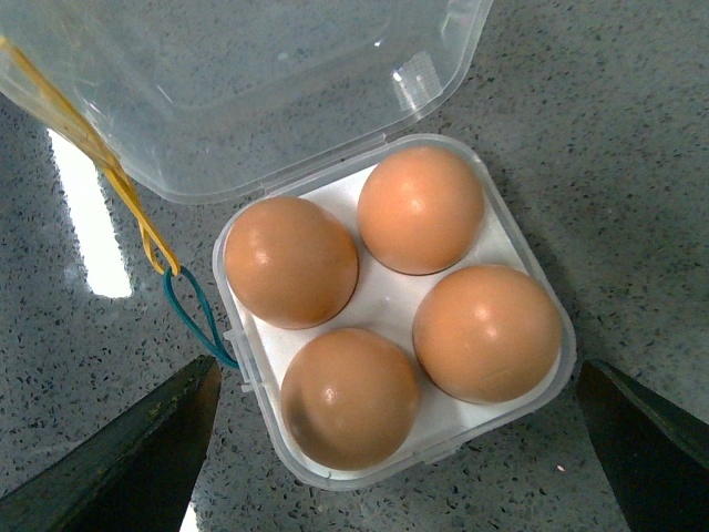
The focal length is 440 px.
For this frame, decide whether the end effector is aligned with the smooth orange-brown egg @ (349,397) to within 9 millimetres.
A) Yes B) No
B
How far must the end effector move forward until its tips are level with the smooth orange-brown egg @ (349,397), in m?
0.009 metres
